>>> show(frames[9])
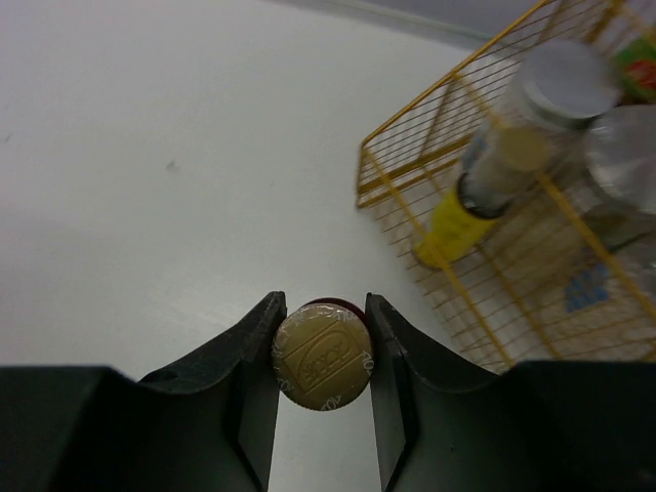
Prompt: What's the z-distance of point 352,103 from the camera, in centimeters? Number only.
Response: 45

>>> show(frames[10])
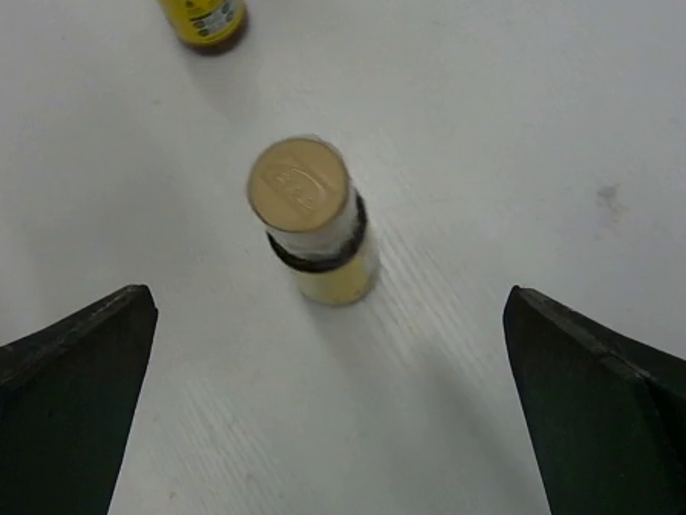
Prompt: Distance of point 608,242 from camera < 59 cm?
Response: yes

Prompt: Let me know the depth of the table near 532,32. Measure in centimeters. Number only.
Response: 33

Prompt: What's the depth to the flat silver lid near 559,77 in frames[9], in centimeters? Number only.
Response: 23

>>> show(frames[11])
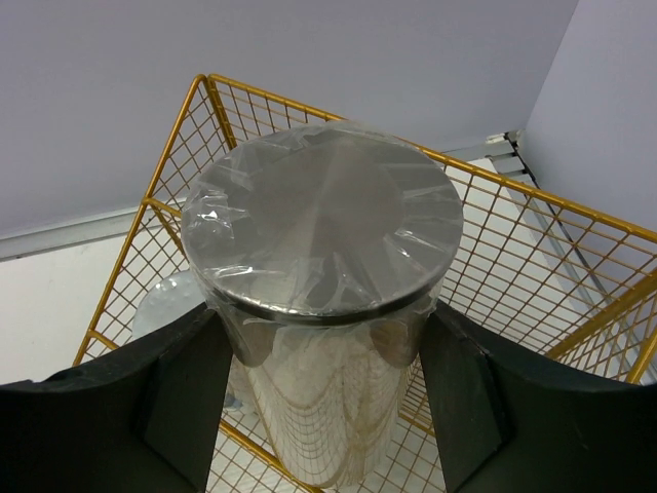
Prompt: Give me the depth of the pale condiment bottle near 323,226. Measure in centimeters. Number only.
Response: 9

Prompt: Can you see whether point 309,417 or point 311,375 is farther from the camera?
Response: point 309,417

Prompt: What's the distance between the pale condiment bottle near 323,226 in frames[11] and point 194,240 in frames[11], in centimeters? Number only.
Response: 3

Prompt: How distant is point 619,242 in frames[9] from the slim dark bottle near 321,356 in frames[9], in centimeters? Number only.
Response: 21

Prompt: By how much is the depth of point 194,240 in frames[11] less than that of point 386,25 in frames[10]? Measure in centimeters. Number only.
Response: 24

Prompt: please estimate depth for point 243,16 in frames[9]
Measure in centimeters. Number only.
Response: 50

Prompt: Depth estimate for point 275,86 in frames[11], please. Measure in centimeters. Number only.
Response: 40

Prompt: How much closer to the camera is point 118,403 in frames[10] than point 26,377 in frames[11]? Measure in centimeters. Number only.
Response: 26

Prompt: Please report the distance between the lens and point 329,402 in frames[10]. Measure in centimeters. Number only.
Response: 30

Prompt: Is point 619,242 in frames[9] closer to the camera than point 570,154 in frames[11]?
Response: yes

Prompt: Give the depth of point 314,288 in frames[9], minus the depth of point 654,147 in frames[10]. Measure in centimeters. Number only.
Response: 7

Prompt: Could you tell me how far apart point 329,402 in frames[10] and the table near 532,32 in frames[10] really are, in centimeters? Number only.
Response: 22

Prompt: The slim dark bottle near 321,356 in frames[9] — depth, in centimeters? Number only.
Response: 11

